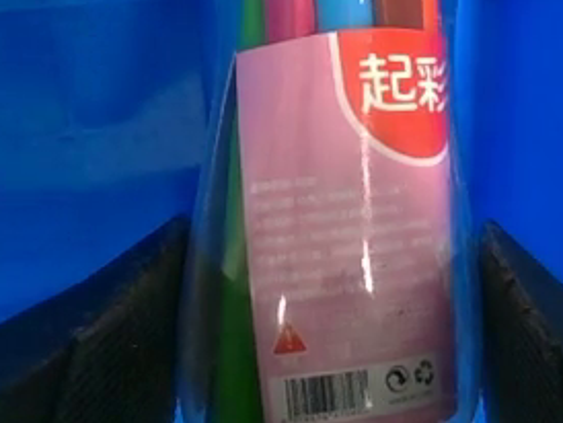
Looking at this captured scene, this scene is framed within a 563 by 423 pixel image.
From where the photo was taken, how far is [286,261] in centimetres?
11.7

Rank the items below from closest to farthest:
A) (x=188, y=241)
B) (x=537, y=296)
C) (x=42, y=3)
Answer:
(x=537, y=296) < (x=188, y=241) < (x=42, y=3)

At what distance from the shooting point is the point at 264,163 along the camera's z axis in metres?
0.119

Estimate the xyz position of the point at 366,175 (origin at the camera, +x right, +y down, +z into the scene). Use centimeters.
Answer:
(1.2, -0.5, 11.5)

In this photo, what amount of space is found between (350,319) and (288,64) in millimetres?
38

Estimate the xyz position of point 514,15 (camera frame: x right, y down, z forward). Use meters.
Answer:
(0.062, -0.052, 0.206)

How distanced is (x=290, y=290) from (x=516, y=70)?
0.404 ft

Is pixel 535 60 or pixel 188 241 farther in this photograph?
pixel 535 60

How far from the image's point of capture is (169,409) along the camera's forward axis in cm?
13.1

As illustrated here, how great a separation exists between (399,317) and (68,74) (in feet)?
0.414

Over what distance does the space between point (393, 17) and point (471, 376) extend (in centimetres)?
5.7

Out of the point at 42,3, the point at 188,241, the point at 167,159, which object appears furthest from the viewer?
the point at 167,159

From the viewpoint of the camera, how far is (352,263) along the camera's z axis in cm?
11.5

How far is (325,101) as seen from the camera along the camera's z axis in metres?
0.116

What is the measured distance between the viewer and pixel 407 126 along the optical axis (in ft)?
0.385

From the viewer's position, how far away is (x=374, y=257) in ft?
0.378

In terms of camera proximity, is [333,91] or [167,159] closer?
[333,91]

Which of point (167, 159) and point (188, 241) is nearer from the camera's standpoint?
point (188, 241)

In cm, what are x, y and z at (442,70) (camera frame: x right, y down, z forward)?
(2.6, -2.2, 12.6)

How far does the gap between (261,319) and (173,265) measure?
2.1 centimetres

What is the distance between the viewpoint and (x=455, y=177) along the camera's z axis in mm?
127

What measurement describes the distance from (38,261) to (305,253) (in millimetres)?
139

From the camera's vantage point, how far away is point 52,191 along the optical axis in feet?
0.736
